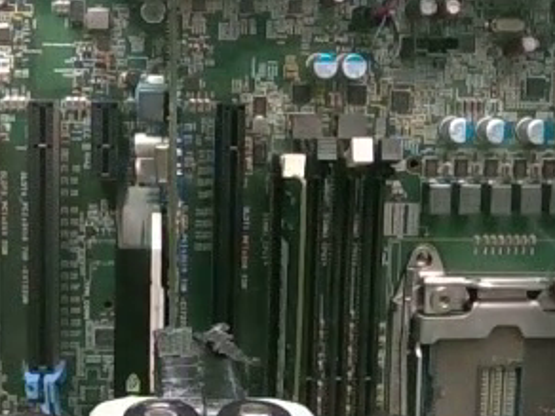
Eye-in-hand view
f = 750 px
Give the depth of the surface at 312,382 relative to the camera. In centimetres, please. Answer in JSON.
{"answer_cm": 26.6}
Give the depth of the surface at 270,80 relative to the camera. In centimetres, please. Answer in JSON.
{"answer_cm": 24.8}
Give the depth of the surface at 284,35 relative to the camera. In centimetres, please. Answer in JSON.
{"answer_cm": 24.6}
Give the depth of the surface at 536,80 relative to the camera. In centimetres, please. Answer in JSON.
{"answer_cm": 26.3}
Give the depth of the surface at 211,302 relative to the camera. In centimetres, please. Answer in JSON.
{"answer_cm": 25.6}
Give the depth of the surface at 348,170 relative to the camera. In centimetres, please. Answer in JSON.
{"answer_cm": 25.0}
